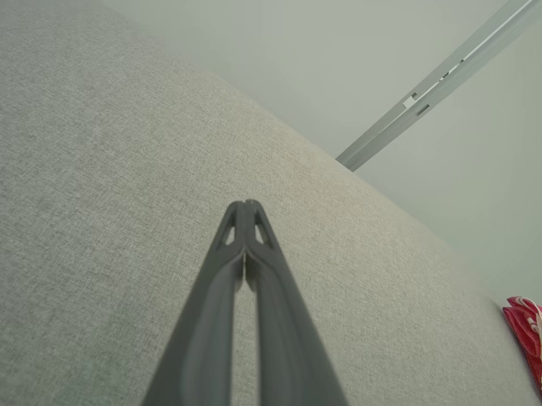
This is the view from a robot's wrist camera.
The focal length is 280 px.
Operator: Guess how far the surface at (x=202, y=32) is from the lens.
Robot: 626 mm
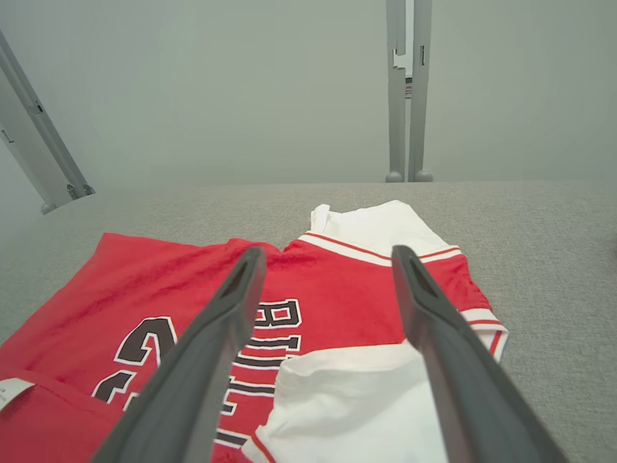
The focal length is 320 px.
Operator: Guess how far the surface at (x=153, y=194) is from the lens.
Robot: 540 mm
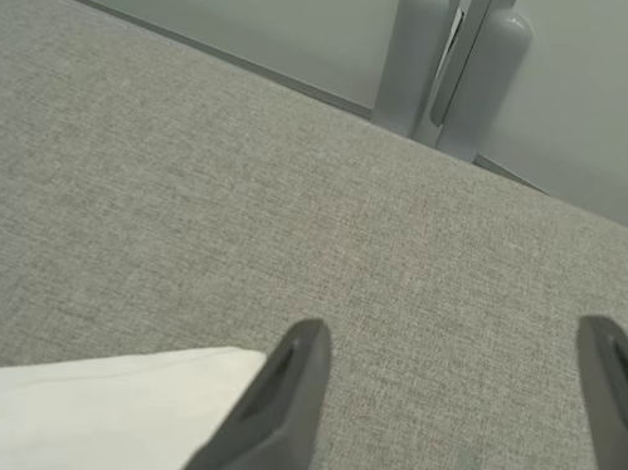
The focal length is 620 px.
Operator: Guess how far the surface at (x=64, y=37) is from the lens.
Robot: 263 mm
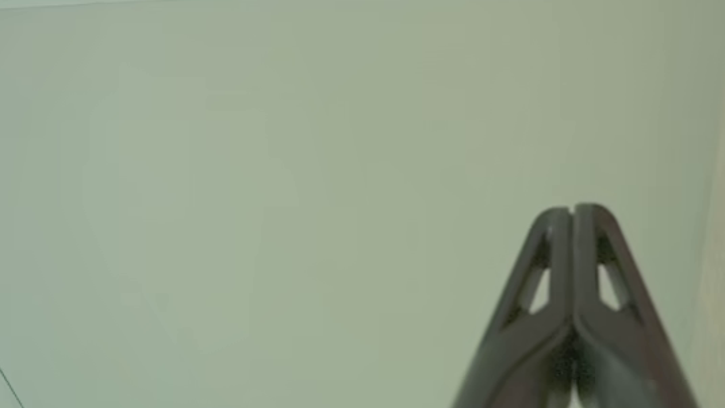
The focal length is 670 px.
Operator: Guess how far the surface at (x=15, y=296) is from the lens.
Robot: 992 mm
